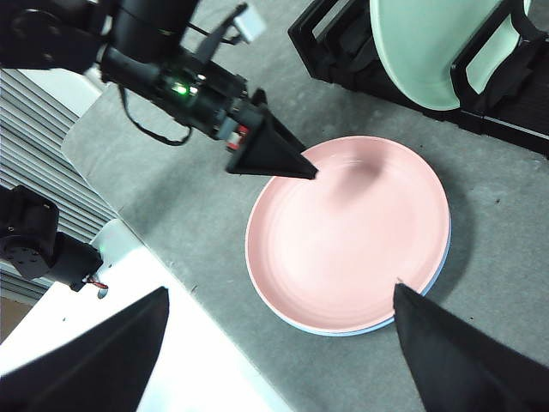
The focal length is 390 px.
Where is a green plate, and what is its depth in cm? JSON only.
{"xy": [429, 44], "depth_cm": 36.5}
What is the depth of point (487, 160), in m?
0.367
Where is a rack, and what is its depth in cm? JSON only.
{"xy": [334, 39], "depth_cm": 46.5}
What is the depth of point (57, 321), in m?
0.533
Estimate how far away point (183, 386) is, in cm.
40.0
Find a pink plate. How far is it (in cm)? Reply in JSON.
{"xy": [352, 241], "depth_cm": 38.3}
